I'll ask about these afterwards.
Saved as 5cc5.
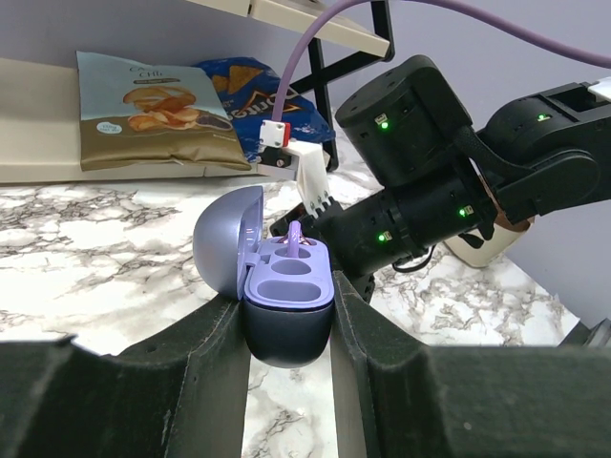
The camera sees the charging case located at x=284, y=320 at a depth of 102 mm.
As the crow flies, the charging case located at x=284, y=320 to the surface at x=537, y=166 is 195 mm.
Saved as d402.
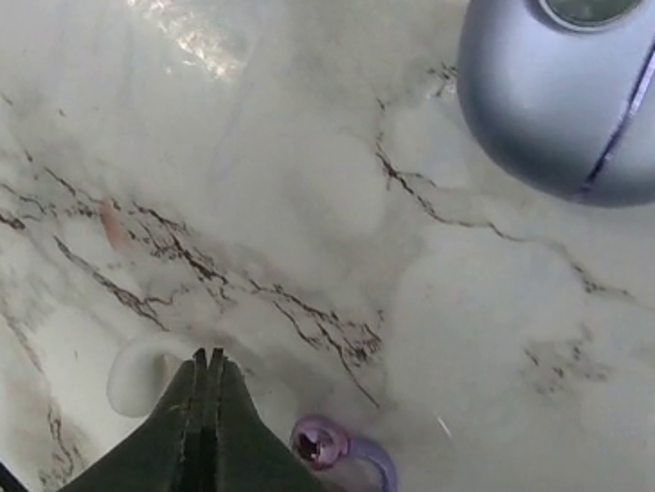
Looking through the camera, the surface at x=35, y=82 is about 166 mm away.
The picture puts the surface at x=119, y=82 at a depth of 159 mm.
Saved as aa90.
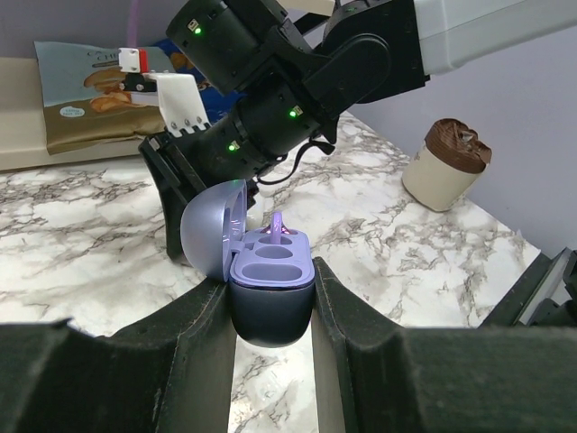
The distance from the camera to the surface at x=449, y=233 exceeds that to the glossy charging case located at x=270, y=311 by 495 mm.
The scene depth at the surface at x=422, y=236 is 550 mm.
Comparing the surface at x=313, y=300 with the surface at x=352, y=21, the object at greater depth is the surface at x=352, y=21.
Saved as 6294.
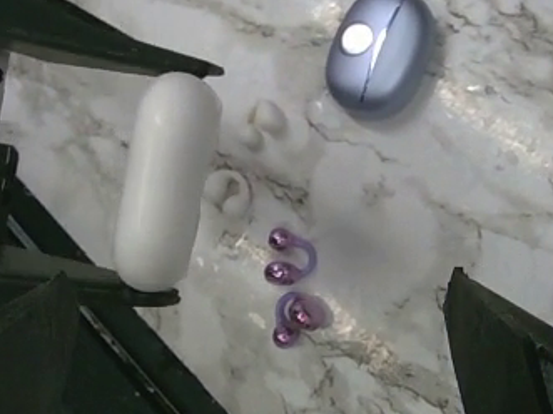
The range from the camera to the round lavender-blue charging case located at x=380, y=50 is 307 mm.
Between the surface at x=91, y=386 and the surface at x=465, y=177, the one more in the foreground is the surface at x=465, y=177.
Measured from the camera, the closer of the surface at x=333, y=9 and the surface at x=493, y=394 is the surface at x=493, y=394.
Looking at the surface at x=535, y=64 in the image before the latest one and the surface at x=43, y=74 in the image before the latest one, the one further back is the surface at x=535, y=64 in the image before the latest one.
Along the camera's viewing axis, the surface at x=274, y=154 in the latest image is 355 mm out.
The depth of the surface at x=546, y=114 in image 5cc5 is 231 mm.
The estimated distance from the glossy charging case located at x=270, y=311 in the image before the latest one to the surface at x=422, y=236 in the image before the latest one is 506 mm.
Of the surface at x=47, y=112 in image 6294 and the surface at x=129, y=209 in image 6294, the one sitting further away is the surface at x=47, y=112 in image 6294.
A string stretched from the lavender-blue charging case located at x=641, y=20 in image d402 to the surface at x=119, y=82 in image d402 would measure 106 mm.
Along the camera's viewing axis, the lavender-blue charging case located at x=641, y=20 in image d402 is 103 mm out.
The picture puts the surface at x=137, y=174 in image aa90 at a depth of 453 mm.
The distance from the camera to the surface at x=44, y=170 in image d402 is 171 mm.
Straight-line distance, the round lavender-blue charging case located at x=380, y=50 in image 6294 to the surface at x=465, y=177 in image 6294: 73 mm.
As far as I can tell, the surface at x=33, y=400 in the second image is 192 mm from the camera.
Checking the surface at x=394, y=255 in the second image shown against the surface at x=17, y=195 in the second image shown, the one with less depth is the surface at x=394, y=255 in the second image shown.
